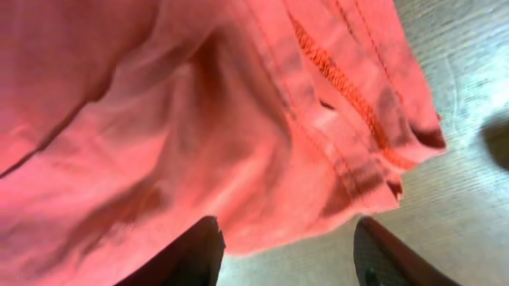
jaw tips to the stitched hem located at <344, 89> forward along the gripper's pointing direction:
2 inches
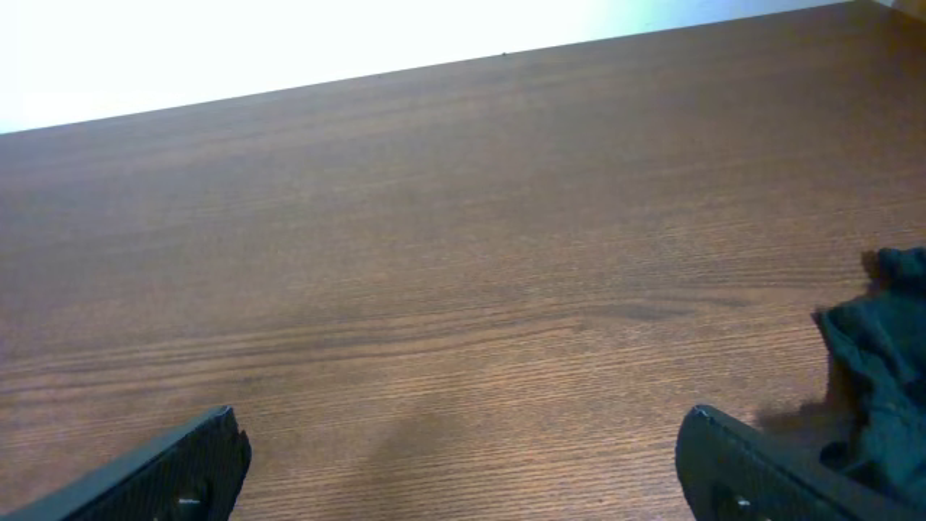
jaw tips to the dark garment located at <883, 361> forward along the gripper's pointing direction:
5 inches
